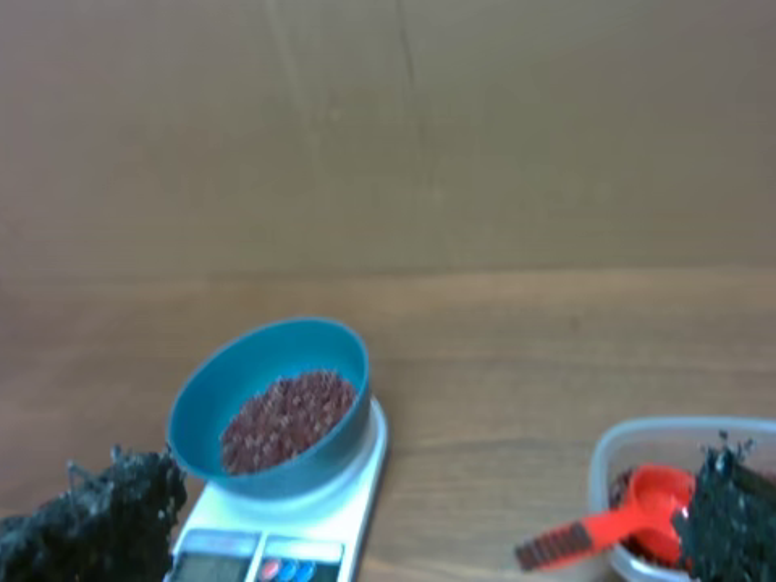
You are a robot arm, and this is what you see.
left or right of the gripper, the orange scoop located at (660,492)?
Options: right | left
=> right
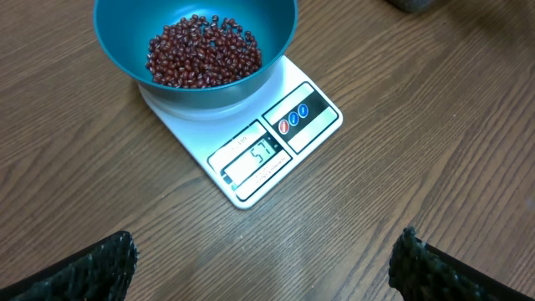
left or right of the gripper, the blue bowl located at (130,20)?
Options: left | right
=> left
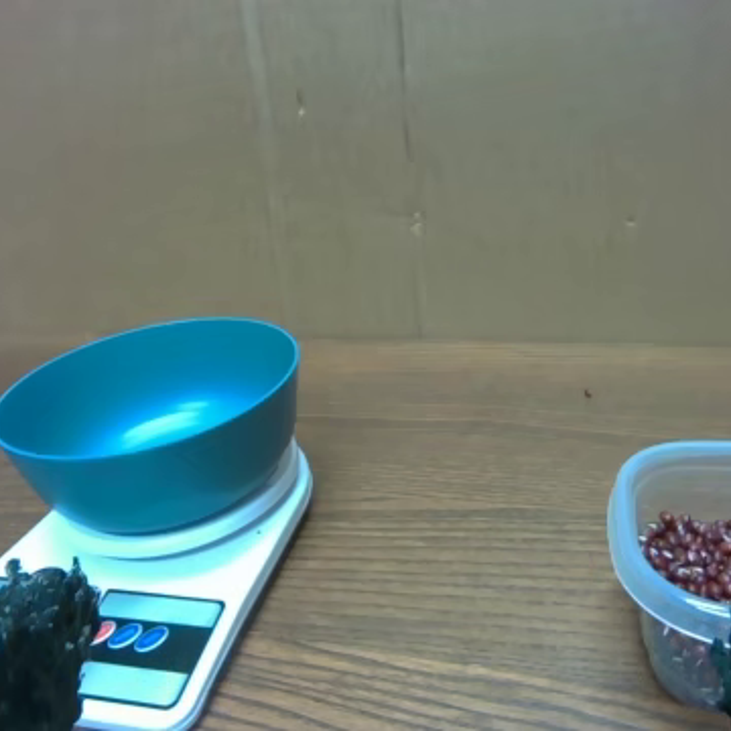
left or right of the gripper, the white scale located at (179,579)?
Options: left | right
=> left
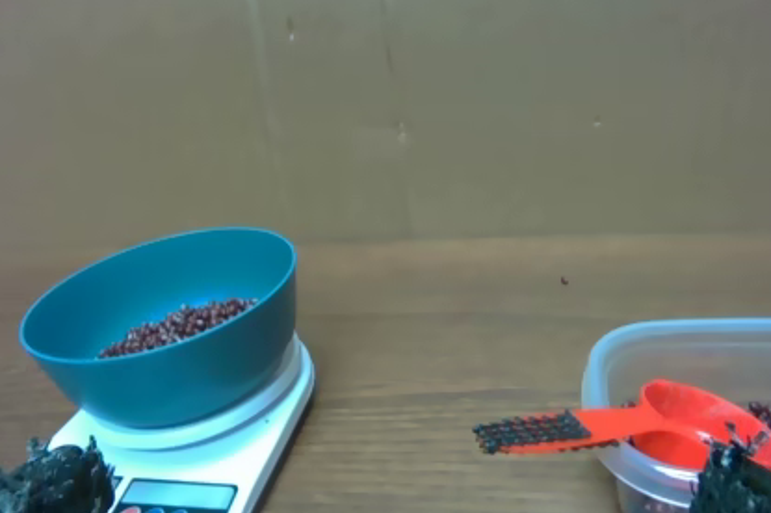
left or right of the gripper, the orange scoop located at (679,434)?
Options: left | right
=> right
